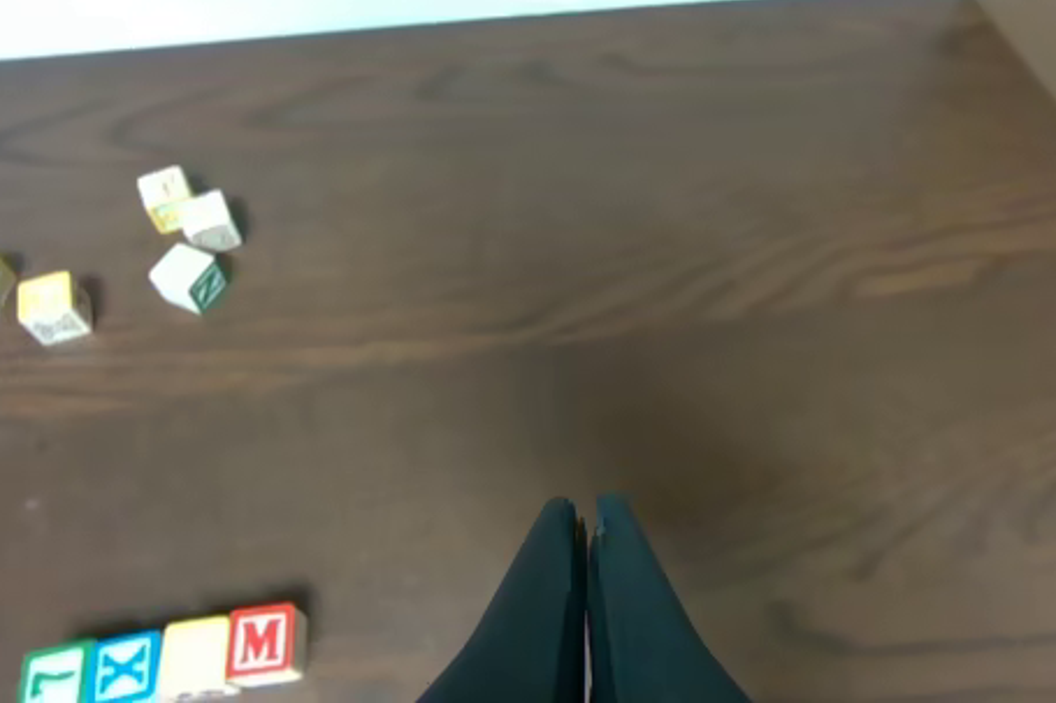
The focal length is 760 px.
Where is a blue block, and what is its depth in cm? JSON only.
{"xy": [126, 655], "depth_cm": 35.3}
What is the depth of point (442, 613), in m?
0.400
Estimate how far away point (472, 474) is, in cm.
44.3
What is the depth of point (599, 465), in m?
0.450
